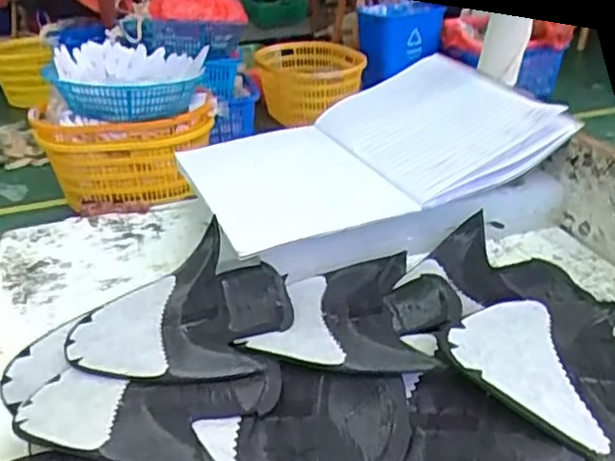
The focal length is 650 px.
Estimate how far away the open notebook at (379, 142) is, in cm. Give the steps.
Endpoints: (224, 233), (561, 105)
True span ≈ 37.2 cm
Span in the image = √((561 − 224)² + (233 − 105)²) = 360 px
Depth = focal length × true span / span in the image = 650 × 37.2 / 360 = 67.2 cm
